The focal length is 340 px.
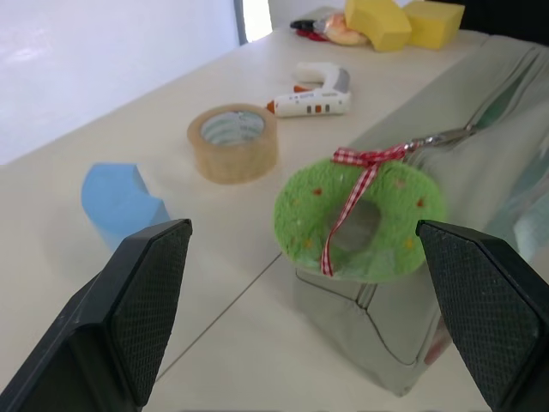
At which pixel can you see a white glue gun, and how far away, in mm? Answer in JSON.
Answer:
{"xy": [315, 93], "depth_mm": 468}

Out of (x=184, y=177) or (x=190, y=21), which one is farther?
(x=190, y=21)

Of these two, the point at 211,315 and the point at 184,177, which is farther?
the point at 184,177

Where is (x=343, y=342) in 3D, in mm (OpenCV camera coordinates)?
(47, 93, 233)

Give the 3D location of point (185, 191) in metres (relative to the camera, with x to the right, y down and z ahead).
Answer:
(-0.101, -0.019, 0.384)

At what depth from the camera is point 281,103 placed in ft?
1.513

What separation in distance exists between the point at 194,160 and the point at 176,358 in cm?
24.2

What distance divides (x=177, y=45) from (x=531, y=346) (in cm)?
88.1

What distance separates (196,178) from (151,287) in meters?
0.338

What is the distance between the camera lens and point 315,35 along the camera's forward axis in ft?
2.191

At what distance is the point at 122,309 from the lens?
6.1 centimetres

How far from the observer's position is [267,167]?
1.301 feet

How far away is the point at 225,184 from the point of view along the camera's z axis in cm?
38.8

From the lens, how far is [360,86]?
530mm

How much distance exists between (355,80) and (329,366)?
1.484ft

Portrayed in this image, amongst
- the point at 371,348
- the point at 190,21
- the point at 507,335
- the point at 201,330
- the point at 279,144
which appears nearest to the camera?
the point at 507,335

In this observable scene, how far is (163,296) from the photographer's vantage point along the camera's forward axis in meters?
0.078

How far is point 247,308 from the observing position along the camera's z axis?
0.913 feet

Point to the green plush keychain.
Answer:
[360, 219]
